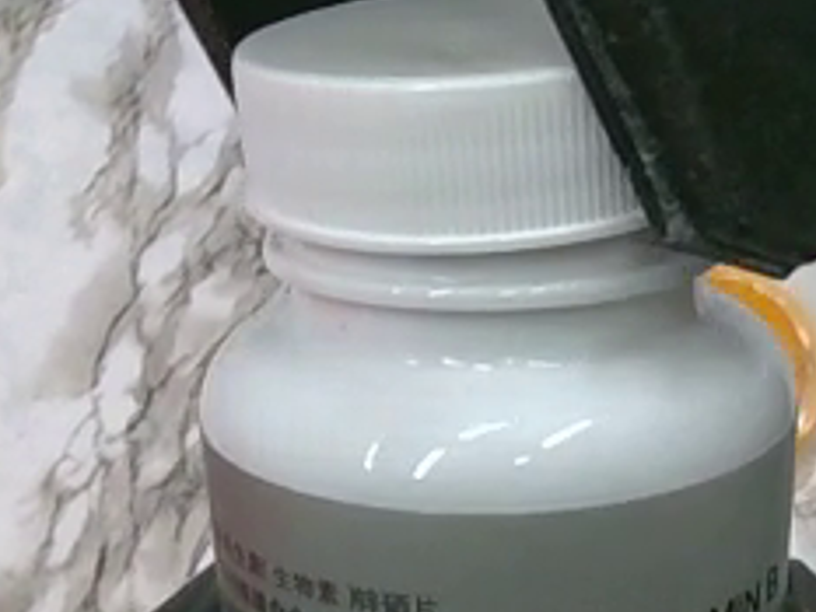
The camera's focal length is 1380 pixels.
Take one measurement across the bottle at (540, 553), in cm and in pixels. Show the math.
Physical span ≈ 4.6 cm
Endpoints: (222, 589), (786, 526)
Apparent span = √((786 - 222)² + (589 - 526)²) = 568 px
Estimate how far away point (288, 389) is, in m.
0.102
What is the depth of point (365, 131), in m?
0.094
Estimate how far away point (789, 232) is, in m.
0.101
